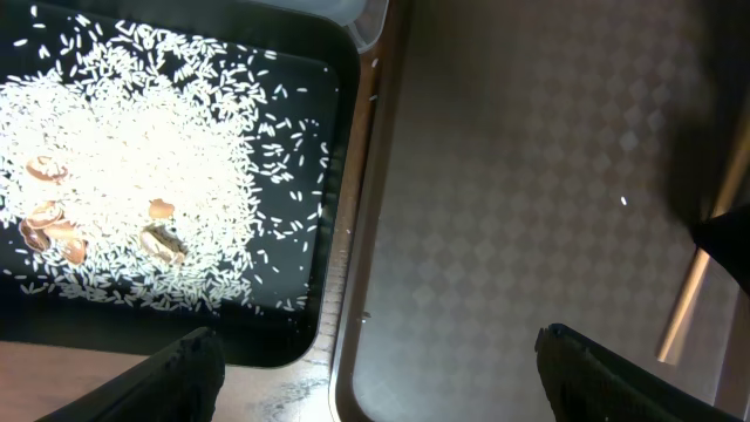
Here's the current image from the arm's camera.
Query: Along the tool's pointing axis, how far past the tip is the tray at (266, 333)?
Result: 0.108 m
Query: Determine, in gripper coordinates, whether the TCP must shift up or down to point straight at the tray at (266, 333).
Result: down
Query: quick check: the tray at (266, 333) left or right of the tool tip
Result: left
